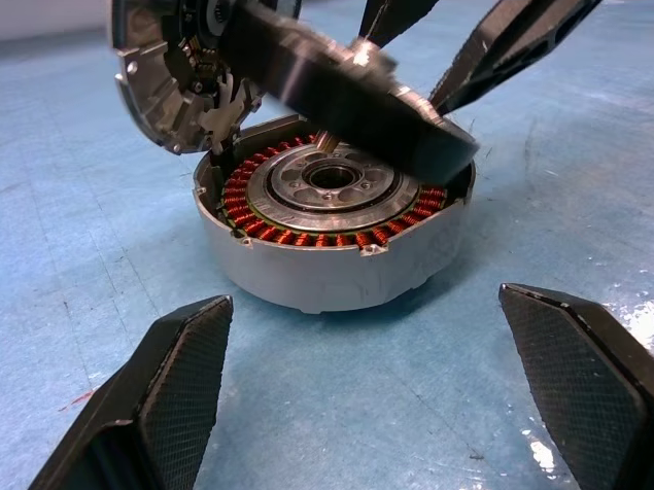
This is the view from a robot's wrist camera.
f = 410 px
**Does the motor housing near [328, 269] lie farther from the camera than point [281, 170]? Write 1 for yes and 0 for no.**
0

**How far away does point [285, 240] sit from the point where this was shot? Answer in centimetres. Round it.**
12 cm, roughly.

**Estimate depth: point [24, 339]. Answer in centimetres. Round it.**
Roughly 13 cm.

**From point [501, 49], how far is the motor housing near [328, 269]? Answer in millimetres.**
They're about 71 mm apart.

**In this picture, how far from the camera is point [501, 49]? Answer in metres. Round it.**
About 0.10 m.

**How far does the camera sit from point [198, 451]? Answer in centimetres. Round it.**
Roughly 9 cm from the viewpoint.

